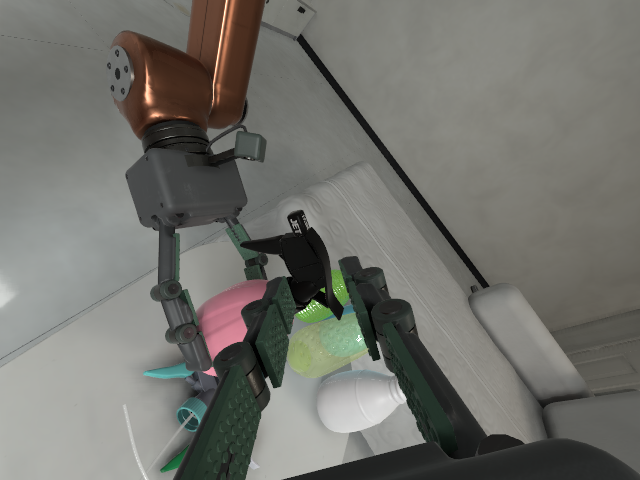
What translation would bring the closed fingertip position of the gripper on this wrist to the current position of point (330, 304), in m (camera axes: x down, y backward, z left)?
(0.017, -0.056, -0.010)

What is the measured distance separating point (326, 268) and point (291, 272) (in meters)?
0.030

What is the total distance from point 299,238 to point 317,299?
0.188 ft

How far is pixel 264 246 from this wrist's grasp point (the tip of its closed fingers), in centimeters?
7.0

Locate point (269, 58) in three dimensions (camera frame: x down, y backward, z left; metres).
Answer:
(-1.464, -2.220, 0.407)

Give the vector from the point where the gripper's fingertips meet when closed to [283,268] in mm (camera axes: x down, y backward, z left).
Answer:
(22, -384, 71)

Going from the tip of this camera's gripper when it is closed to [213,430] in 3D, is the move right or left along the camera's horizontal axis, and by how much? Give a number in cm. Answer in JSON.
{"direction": "left", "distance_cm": 2.8}

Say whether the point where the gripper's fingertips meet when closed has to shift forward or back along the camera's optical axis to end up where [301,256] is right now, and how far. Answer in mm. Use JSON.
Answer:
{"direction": "forward", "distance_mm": 41}

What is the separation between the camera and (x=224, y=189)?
0.933ft

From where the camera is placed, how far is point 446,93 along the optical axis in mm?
2816

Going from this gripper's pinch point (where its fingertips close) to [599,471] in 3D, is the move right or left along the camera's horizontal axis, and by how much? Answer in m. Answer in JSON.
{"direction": "right", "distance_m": 0.034}

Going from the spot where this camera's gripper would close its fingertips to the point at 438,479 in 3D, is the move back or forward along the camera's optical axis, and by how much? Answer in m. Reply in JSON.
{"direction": "back", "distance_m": 0.131}

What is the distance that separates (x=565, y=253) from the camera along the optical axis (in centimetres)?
303.1

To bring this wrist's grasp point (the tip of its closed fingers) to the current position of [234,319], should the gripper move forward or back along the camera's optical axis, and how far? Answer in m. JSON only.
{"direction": "forward", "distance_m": 0.070}

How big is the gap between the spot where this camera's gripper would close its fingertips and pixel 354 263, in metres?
0.031

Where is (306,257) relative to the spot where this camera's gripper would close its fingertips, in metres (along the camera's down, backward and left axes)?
(-0.022, -0.040, 0.008)

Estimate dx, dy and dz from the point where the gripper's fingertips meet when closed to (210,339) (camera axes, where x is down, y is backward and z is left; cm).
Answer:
(5.4, -7.8, 9.6)

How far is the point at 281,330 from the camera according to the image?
0.470 ft

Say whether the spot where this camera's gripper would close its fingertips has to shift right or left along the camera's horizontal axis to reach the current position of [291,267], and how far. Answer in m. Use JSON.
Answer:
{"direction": "left", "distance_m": 0.021}

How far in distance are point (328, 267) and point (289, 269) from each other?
0.031m
